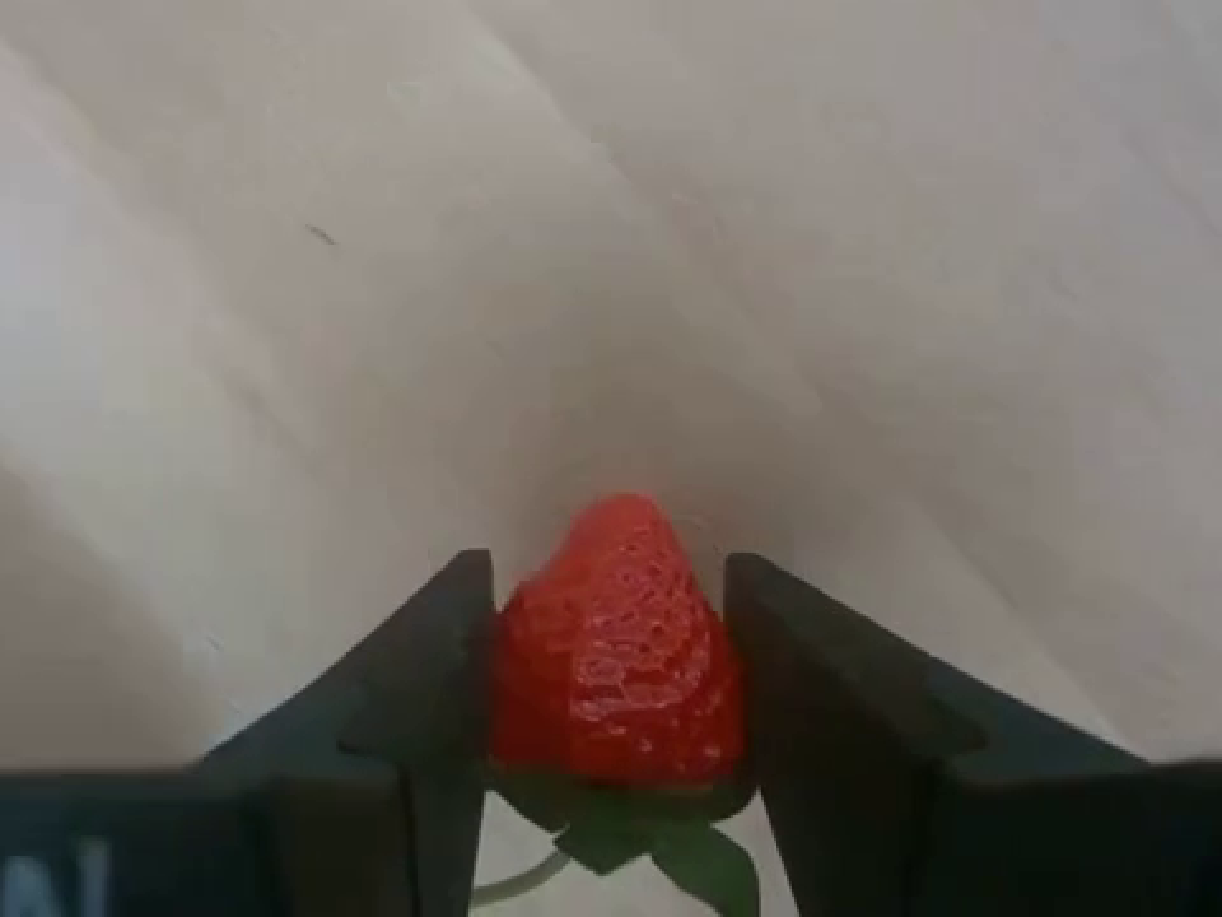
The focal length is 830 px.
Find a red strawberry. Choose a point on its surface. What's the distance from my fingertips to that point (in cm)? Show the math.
Where the fingertips would meet: at (627, 601), depth: about 10.9 cm
Red strawberry: at (614, 658), depth: about 8.9 cm
Forward = object depth - fingertip depth = 8.9 - 10.9 = -2.0 cm
Right of the fingertips: about -0.3 cm
Down from the fingertips: about 0.3 cm
Distance = sqrt(forward^2 + right^2 + down^2) = sqrt((-2.0)^2 + (-0.3)^2 + 0.3^2) = 2.0 cm
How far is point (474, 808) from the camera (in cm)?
8.5
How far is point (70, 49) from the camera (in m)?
0.107
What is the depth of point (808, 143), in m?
0.102
